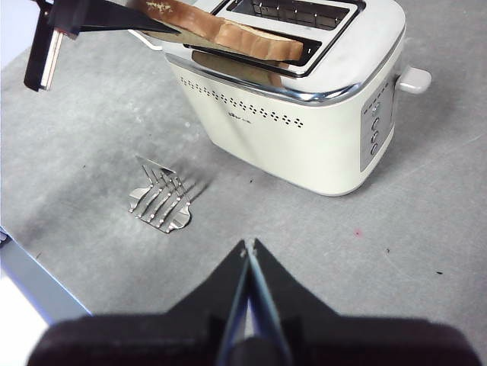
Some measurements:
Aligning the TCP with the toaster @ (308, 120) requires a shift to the right.
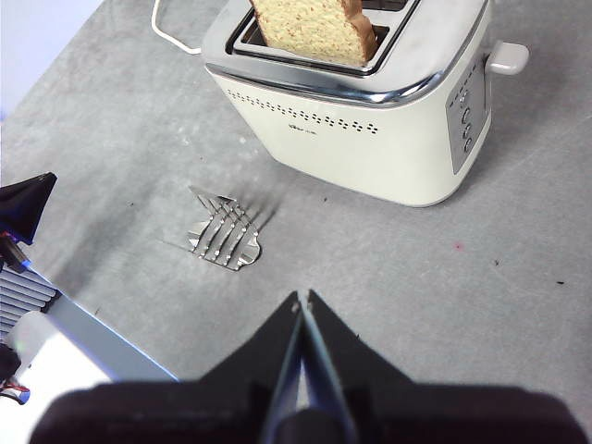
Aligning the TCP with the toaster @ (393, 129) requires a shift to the right.
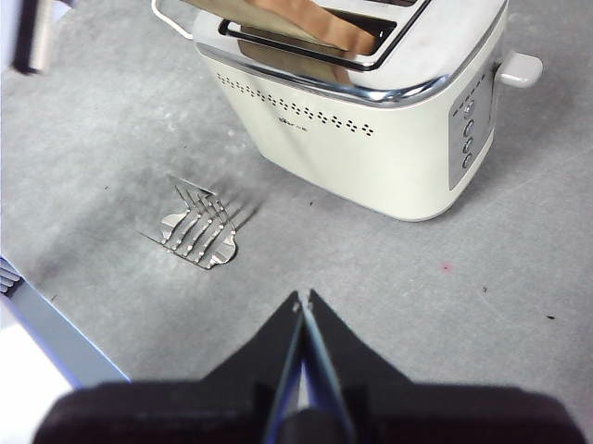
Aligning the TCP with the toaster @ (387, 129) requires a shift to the right.
